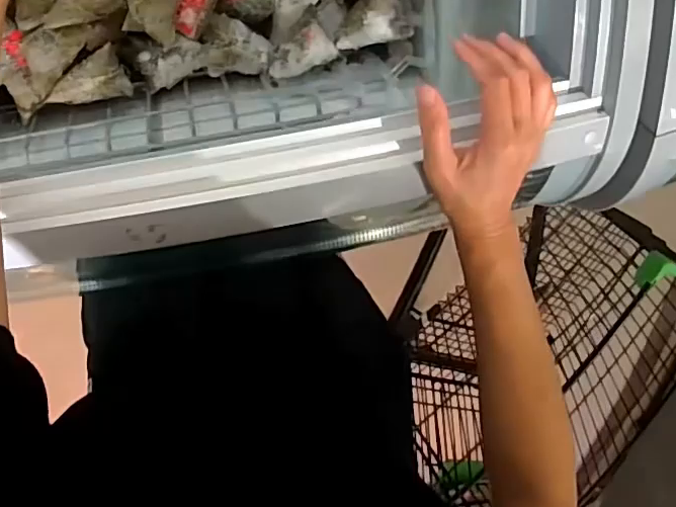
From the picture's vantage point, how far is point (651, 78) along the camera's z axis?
451 millimetres

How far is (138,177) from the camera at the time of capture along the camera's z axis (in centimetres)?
39.0

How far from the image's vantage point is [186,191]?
39.8 cm

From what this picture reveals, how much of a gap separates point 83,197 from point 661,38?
17.72 inches

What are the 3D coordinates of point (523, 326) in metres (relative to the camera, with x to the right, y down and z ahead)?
(0.132, 0.055, 0.426)

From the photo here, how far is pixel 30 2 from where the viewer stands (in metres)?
0.55

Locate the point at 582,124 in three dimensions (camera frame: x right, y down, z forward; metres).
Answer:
(0.200, -0.089, 0.464)

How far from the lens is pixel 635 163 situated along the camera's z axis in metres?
0.51

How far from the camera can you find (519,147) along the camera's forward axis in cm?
39.7

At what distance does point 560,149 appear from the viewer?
47.3 cm

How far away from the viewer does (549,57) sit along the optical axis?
509 mm

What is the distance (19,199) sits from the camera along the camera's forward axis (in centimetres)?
37.2

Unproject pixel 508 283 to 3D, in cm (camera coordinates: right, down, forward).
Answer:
(12.2, 2.5, 43.1)
